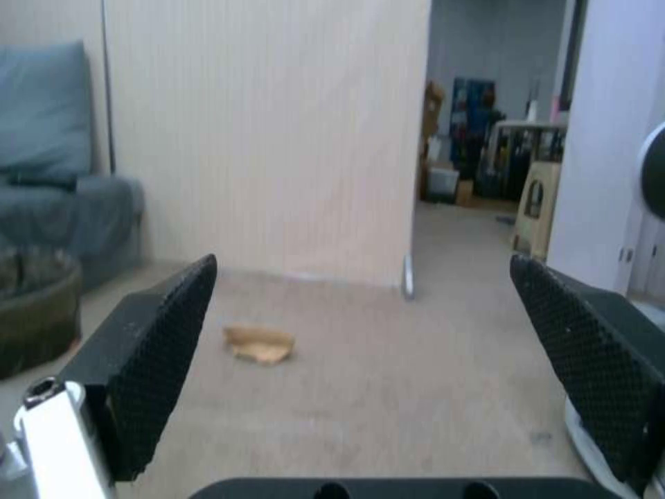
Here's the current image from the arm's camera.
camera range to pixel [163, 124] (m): 1.45
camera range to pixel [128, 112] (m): 1.45
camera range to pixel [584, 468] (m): 0.65
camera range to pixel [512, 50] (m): 5.86
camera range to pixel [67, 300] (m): 0.54
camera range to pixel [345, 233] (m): 1.51
